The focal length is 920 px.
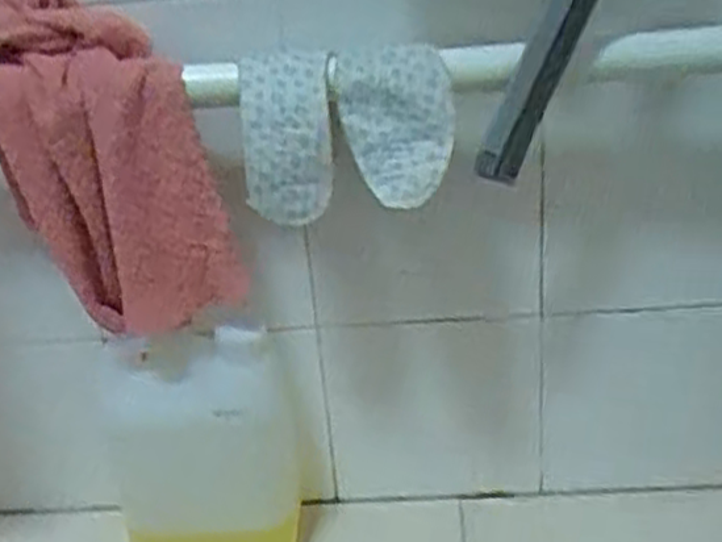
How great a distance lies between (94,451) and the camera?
0.86 meters

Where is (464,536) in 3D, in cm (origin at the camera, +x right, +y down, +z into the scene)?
(10.1, 25.9, 90.4)

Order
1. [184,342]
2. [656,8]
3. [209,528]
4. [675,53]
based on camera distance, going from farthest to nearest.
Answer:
[209,528] → [184,342] → [675,53] → [656,8]

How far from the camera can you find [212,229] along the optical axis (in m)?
0.71

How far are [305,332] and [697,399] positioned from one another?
365 mm

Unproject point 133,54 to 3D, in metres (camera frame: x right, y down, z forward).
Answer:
(-0.167, -0.159, 0.672)

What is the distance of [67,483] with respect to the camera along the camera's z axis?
88.9 cm

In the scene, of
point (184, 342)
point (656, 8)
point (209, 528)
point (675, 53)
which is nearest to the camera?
point (656, 8)

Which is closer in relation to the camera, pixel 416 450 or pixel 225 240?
pixel 225 240

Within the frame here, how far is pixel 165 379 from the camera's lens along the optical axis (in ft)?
2.62

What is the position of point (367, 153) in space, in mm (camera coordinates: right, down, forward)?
(5, -85, 665)

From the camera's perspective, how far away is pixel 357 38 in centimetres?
64.9

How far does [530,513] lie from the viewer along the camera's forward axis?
0.89 metres

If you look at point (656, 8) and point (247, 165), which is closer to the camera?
point (656, 8)

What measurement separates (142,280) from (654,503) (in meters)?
0.52

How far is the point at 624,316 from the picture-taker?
0.82 m

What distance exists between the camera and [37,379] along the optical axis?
2.786ft

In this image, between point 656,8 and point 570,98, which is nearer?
point 656,8

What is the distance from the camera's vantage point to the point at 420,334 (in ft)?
2.78

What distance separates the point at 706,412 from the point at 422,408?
260 millimetres

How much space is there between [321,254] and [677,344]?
1.077 feet

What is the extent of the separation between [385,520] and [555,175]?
0.37 m

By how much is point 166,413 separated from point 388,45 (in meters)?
0.39
